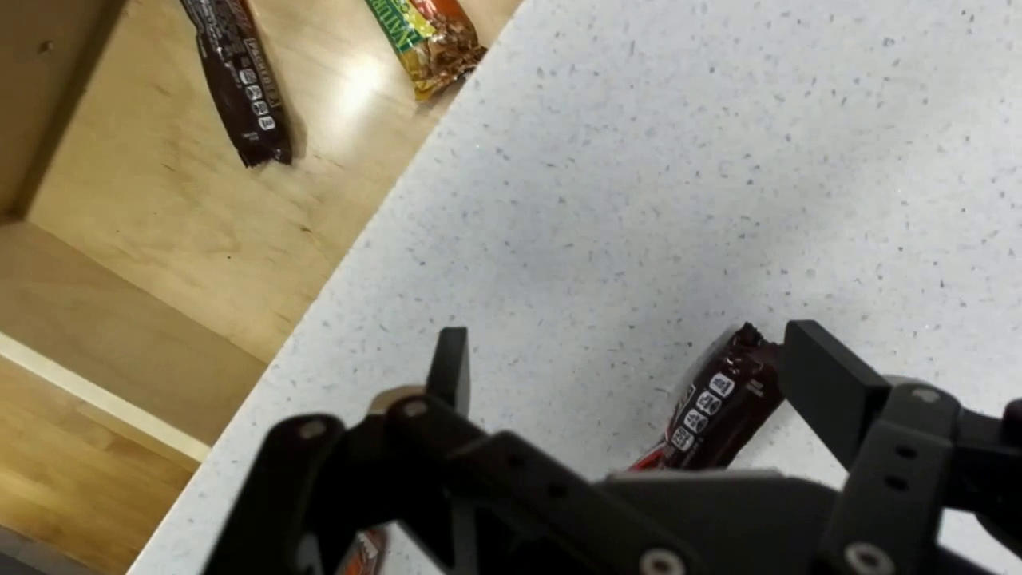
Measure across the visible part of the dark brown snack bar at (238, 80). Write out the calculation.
Real span ≈ 3.4 cm
Edges: (210, 90), (270, 70)
Span in pixels = √((270 − 210)² + (90 − 70)²) = 63 px
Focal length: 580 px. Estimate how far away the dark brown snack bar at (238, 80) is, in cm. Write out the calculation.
Distance = focal length × real span ÷ span in pixels = 580 × 3.4 ÷ 63 = 31.3 cm
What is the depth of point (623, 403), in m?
0.244
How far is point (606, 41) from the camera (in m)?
0.192
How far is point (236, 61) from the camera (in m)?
0.311
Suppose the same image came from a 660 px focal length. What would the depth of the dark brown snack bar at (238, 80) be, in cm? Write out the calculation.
Distance = focal length × real span ÷ span in pixels = 660 × 3.4 ÷ 63 = 35.6 cm
